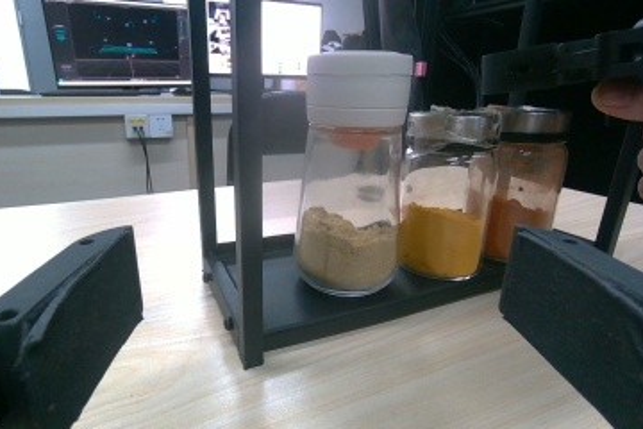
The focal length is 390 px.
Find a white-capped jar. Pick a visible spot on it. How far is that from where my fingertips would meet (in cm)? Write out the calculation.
Where the fingertips would meet: pixel (315, 241), depth: about 11.4 cm
White-capped jar: pixel (359, 79), depth: about 23.0 cm
Forward = object depth - fingertip depth = 23.0 - 11.4 = 11.6 cm
Right of the fingertips: about 3.6 cm
Down from the fingertips: about -8.8 cm
Total distance = sqrt(forward^2 + right^2 + down^2) = sqrt(11.6^2 + 3.6^2 + (-8.8)^2) = 15.0 cm
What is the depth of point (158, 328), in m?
0.265
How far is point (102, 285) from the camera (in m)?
0.078
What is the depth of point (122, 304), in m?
0.086
